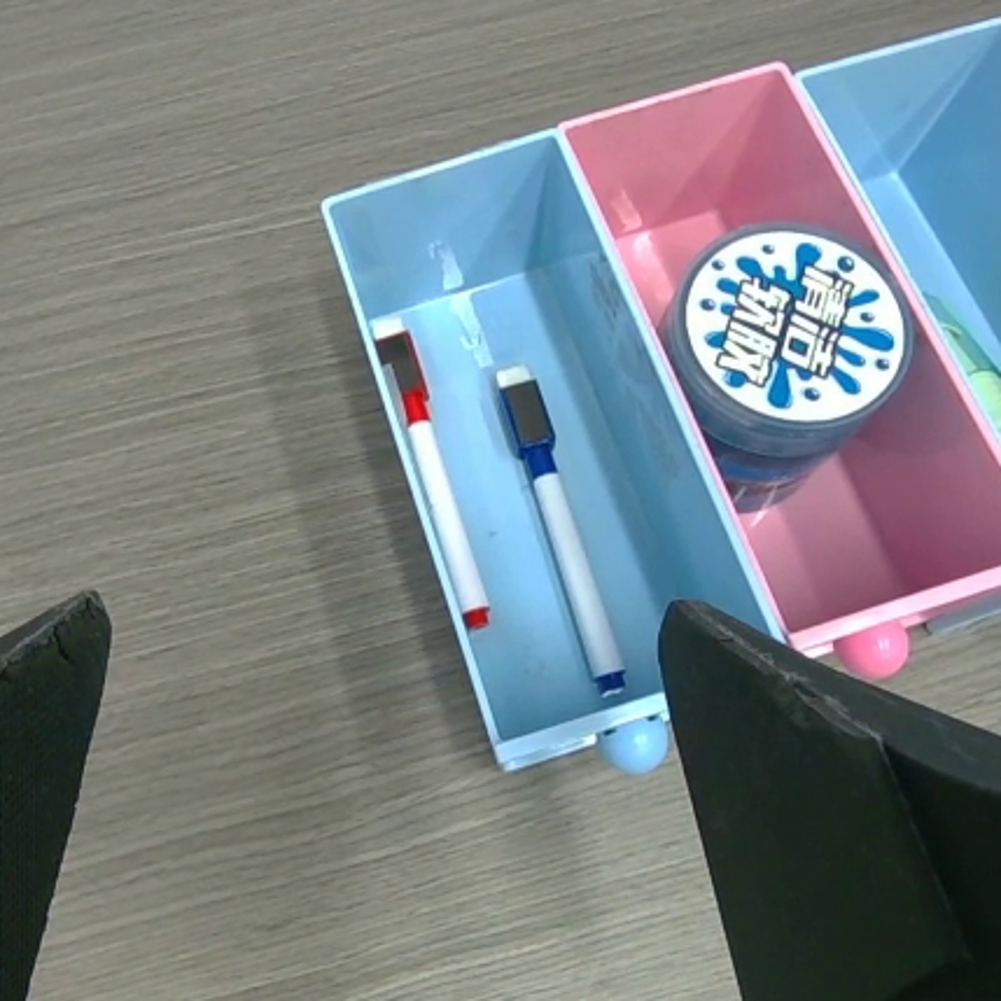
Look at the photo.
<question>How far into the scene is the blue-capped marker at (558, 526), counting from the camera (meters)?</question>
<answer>0.294 meters.</answer>
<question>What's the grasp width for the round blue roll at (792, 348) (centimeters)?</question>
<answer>6.5 centimeters.</answer>
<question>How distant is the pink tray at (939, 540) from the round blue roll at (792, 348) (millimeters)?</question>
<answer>78 millimeters.</answer>
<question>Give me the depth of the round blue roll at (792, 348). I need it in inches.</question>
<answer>9.6 inches.</answer>
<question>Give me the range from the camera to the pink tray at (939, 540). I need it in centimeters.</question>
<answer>26.8 centimeters.</answer>
